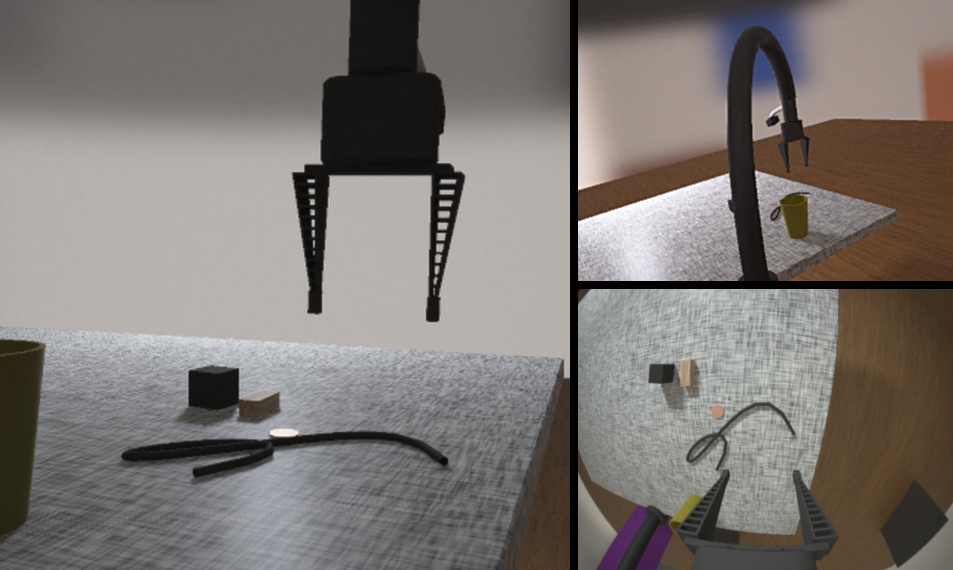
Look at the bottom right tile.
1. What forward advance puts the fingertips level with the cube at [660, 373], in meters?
roughly 0.073 meters
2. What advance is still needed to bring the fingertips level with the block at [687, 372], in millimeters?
roughly 91 millimeters
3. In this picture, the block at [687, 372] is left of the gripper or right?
left
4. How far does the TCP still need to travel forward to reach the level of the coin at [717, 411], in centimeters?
roughly 10.3 centimeters
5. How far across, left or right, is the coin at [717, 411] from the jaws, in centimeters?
left by 7.9 centimeters
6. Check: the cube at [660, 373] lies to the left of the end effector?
yes
